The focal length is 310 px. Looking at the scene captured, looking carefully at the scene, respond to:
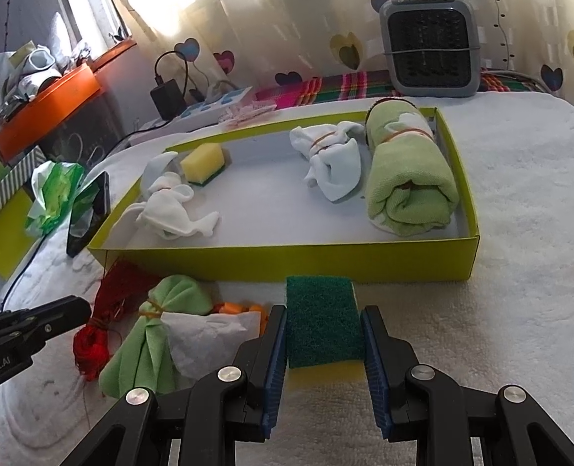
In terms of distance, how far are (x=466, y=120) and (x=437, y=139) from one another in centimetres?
7.6

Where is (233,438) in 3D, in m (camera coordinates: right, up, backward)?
(-0.015, -0.052, -0.065)

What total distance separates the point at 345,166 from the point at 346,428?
15.6 cm

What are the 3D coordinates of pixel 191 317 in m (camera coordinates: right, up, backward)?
(-0.050, -0.043, -0.150)

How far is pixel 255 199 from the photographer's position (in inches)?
9.57

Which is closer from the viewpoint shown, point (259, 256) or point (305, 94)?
point (259, 256)

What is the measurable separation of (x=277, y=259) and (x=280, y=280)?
0.02m

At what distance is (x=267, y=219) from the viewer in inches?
8.70

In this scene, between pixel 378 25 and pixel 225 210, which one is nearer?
pixel 225 210

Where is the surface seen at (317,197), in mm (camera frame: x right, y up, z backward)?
(22, 26, -221)

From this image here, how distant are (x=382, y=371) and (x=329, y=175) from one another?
0.15 meters

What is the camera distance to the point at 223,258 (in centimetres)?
17.1

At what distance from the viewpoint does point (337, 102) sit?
37.3 cm

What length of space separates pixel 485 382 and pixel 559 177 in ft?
0.58

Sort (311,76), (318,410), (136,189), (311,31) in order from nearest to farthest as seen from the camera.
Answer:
1. (318,410)
2. (136,189)
3. (311,31)
4. (311,76)

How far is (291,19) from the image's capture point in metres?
0.42

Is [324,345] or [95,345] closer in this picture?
[324,345]

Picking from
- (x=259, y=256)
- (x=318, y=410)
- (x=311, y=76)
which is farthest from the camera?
(x=311, y=76)

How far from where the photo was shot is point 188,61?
0.47 meters

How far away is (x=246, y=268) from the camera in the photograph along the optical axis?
174 millimetres

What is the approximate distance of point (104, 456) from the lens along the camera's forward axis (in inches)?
1.92

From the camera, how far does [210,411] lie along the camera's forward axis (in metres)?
0.06

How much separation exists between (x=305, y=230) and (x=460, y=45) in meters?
0.28
